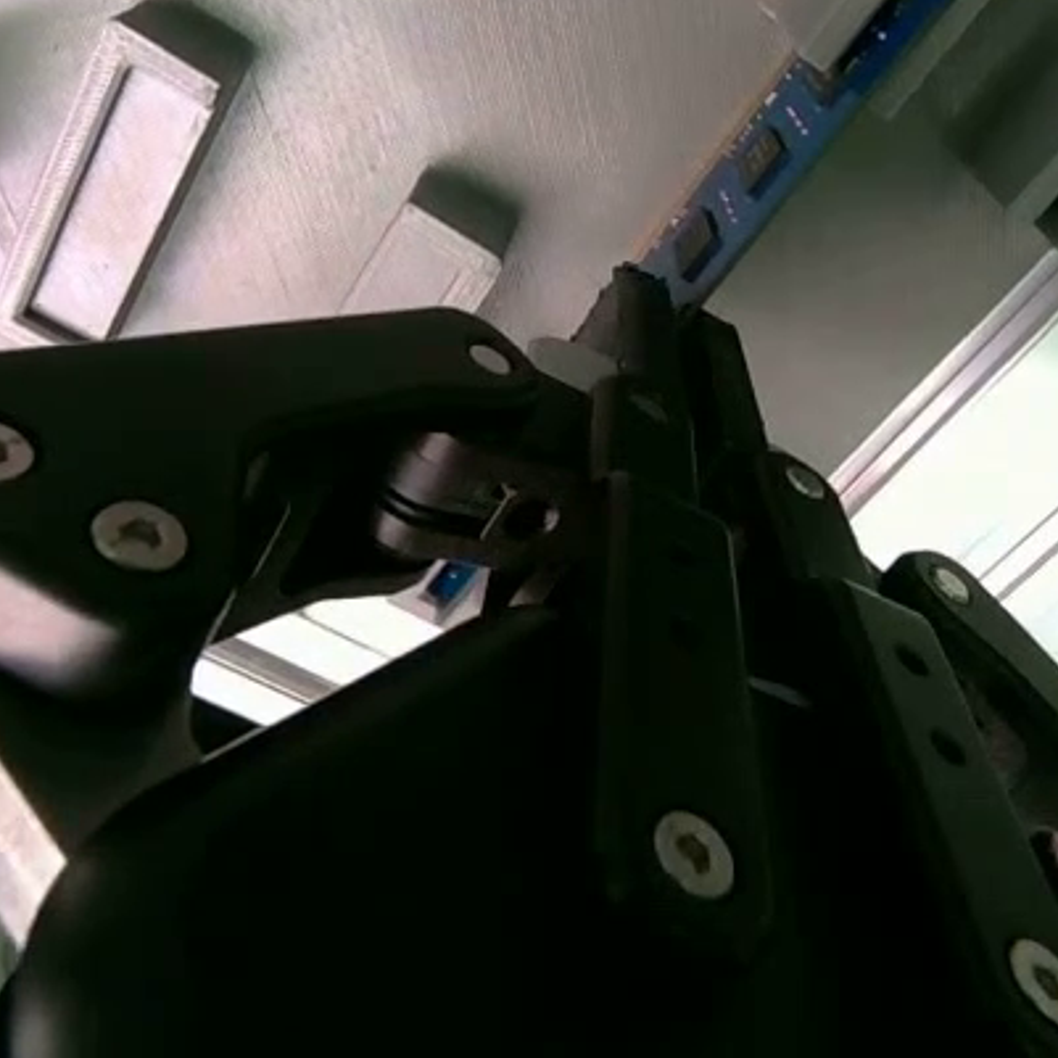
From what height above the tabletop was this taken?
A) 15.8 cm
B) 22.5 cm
A)

